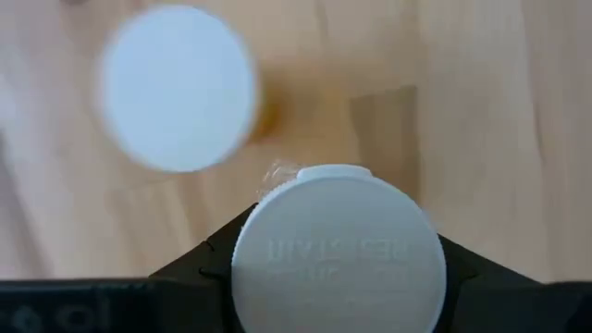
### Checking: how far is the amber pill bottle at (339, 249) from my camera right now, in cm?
Approximately 6 cm

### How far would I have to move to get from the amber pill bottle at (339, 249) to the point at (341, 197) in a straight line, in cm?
Approximately 1 cm

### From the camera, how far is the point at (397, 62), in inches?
Approximately 5 in

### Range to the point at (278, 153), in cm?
Approximately 15 cm

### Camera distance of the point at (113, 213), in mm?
Approximately 158 mm

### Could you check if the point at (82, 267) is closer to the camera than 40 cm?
Yes

